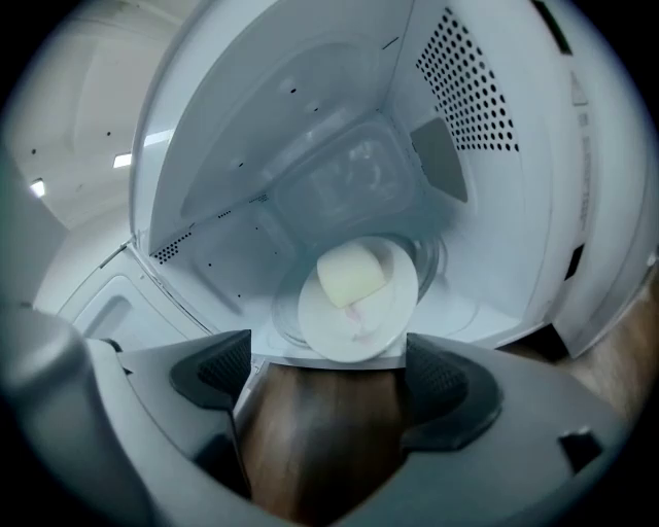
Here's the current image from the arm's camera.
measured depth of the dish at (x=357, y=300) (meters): 0.144
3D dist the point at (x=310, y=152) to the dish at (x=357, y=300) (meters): 0.262
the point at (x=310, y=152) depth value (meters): 0.247
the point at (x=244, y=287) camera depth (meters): 0.234
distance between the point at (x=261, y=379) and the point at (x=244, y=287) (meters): 0.147
